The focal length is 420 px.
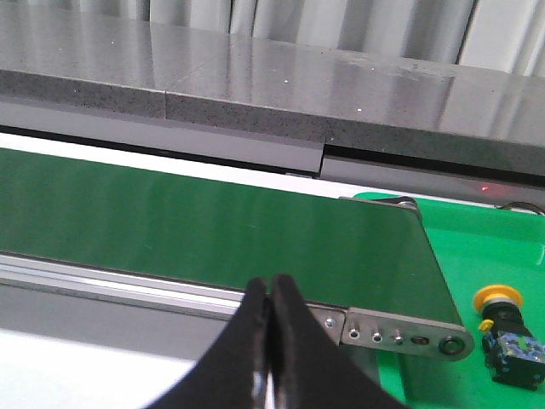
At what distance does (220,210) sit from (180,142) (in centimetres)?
26.5

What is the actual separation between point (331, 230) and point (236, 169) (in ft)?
0.89

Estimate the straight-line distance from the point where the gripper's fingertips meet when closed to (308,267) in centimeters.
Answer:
19.1

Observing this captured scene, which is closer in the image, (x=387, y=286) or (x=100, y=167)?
(x=387, y=286)

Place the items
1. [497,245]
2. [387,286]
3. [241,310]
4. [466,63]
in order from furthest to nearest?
1. [466,63]
2. [497,245]
3. [387,286]
4. [241,310]

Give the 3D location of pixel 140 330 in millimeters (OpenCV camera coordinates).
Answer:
(-97, 102, 317)

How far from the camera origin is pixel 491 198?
58.8 centimetres

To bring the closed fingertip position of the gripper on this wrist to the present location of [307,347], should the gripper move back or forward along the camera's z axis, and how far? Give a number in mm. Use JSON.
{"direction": "back", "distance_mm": 40}

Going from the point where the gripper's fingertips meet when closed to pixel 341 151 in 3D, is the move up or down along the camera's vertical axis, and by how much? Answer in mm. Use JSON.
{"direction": "up", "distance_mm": 93}

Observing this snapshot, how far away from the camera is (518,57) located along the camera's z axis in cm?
104.1

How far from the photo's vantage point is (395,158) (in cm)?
58.8

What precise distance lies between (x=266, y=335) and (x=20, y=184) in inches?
13.76

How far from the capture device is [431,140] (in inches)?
21.60

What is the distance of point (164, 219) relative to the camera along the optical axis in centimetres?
33.9

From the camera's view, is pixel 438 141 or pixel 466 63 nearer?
pixel 438 141

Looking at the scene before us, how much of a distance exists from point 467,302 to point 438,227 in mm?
124

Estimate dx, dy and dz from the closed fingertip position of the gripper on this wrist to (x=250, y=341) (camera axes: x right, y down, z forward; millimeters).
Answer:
(-7, -4, -36)

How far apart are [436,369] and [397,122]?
339mm

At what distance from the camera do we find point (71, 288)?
11.21 inches

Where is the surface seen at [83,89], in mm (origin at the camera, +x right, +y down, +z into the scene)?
(-249, -142, 568)

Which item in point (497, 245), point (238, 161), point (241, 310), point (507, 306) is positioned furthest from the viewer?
point (238, 161)

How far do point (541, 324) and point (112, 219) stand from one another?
38.3 centimetres

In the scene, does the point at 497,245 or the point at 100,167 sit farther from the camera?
the point at 497,245

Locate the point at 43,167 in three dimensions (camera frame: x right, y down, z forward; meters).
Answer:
(-0.210, -0.025, 0.392)

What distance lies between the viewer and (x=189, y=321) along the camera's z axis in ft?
1.04

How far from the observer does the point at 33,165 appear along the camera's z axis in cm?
39.4

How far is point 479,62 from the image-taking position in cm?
106.9
